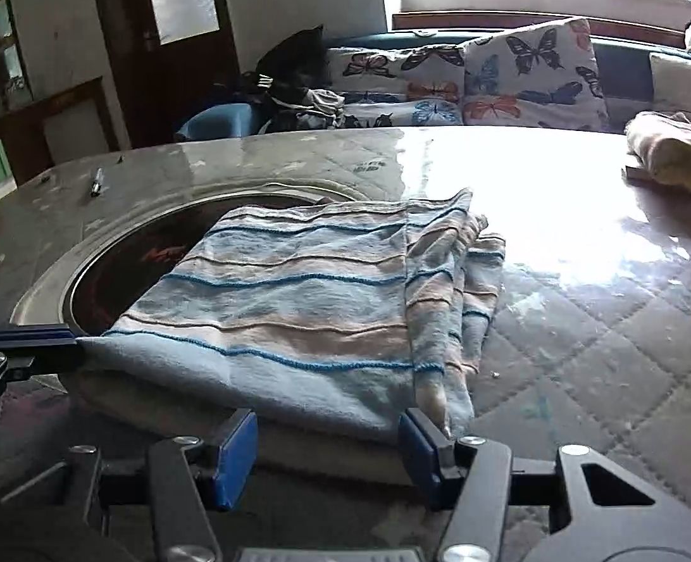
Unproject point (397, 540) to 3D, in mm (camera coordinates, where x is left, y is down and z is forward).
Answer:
(-20, 95, 152)

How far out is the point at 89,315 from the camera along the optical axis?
31.4 cm

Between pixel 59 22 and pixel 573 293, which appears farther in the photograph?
pixel 59 22

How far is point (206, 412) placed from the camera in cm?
19.3

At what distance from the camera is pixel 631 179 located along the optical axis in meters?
0.400

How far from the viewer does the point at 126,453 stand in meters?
0.192

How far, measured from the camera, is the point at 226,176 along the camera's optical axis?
52.1cm

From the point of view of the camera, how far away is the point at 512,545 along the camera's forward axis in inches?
5.24

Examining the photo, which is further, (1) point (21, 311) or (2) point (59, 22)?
(2) point (59, 22)

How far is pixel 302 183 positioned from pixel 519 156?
235 mm

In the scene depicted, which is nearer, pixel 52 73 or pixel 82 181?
pixel 82 181

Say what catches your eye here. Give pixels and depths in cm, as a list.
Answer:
- desk (645, 311): 23.6 cm

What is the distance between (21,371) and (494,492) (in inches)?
8.07

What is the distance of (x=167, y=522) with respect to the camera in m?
0.061

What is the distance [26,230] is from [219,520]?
1.728ft

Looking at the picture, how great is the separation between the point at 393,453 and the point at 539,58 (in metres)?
1.904

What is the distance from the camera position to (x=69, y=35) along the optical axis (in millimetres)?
2315

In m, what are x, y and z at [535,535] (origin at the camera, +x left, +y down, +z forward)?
(-0.066, 0.086, 0.134)
